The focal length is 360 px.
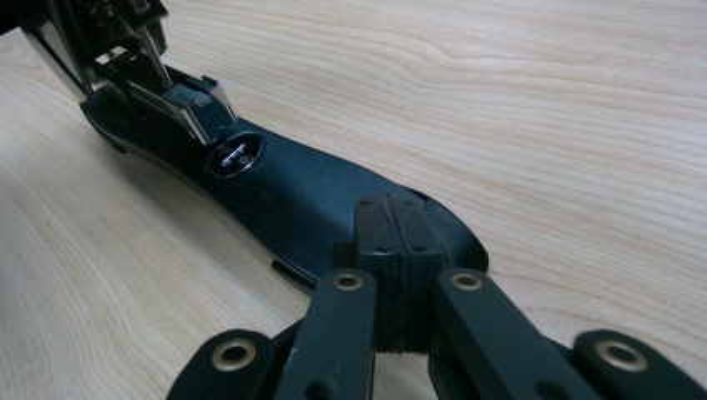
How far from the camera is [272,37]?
25.6 centimetres

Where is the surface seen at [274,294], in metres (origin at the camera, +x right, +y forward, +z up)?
(-0.028, 0.129, -0.034)

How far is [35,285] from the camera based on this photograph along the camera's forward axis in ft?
0.501

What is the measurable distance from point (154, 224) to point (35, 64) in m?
0.269

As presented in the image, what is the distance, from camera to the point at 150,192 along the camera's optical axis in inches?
6.94

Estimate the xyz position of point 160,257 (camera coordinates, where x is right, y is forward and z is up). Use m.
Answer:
(-0.080, 0.150, -0.024)

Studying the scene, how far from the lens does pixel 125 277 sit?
0.147m

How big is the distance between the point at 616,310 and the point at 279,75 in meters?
0.200

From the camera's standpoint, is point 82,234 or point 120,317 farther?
point 82,234

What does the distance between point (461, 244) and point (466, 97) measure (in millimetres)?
91

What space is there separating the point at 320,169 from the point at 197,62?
17.1 centimetres

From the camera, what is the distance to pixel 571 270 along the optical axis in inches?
4.50

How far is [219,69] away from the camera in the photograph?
24.2 centimetres

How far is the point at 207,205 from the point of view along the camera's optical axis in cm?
16.3

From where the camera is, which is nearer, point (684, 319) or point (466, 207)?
point (684, 319)

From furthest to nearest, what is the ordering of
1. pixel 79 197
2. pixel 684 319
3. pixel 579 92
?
pixel 79 197, pixel 579 92, pixel 684 319

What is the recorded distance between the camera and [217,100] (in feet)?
0.458

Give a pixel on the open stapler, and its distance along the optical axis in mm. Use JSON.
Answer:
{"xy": [292, 192], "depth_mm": 137}
